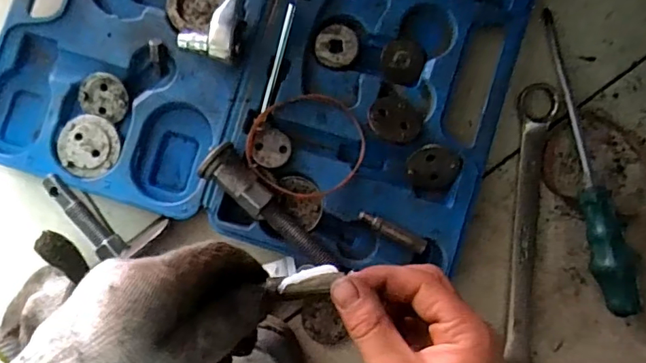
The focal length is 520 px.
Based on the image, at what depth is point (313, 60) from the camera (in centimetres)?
41.5

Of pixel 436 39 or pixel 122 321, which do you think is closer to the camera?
pixel 122 321

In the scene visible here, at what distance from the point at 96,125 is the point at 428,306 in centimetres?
29.9

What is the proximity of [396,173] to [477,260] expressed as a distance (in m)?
0.10

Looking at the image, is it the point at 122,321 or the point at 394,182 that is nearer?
the point at 122,321

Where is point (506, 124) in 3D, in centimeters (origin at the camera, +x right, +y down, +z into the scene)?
(15.1, -4.6, 42.4)

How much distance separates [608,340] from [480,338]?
22.6 centimetres

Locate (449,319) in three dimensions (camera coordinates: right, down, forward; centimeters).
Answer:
(6.3, 6.9, 25.8)

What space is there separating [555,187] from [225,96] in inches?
10.86

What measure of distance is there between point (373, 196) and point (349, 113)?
67 mm

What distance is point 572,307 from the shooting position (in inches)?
16.32

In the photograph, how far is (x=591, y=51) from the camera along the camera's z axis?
1.390ft

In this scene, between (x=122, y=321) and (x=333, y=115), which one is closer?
(x=122, y=321)

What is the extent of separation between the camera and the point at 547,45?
0.42 metres

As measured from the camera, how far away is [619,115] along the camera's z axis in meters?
0.42

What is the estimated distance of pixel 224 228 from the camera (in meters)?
0.40

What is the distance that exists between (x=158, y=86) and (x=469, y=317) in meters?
0.30

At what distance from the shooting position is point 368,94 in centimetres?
40.2

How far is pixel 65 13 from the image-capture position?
1.374 ft

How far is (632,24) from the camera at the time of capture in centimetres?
42.3

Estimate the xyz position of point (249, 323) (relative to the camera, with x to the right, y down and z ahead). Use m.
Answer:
(-0.037, 0.073, 0.265)
